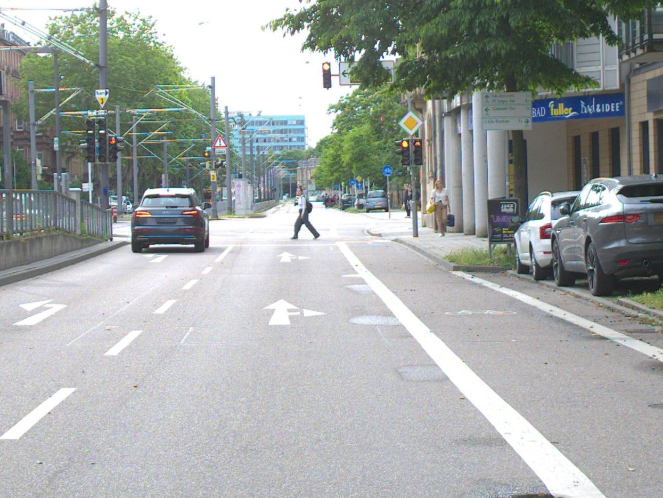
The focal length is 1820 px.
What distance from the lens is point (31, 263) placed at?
3403cm

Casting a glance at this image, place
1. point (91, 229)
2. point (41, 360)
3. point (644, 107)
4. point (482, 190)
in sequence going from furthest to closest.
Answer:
point (482, 190)
point (644, 107)
point (91, 229)
point (41, 360)

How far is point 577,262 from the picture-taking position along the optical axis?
1118 inches

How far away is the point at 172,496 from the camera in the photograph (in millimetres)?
8990

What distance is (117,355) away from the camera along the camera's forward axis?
55.5 feet

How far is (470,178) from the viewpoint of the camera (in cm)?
5935

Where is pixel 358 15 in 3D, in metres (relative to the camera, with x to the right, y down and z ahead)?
(0.54, -4.60, 36.10)

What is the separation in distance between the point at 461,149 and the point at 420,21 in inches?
984

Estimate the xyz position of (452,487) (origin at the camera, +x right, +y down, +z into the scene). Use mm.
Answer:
(615, 1205, 9328)

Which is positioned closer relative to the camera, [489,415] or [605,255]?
[489,415]

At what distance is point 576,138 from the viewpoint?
59426 mm

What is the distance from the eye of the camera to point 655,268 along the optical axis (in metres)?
25.0

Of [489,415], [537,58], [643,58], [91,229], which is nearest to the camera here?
[489,415]

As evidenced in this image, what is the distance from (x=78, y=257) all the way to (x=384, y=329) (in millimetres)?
18591

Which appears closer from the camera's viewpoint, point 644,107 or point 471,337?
point 471,337

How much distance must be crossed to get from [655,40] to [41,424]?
96.7 ft

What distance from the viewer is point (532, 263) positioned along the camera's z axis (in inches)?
1323

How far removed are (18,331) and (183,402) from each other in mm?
7176

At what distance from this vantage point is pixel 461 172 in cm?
5980

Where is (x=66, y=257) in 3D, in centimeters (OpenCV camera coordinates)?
(-540, 17, 3721)

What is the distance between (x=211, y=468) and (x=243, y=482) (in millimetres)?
529

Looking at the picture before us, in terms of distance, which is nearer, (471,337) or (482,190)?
(471,337)

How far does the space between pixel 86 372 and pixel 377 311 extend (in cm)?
866
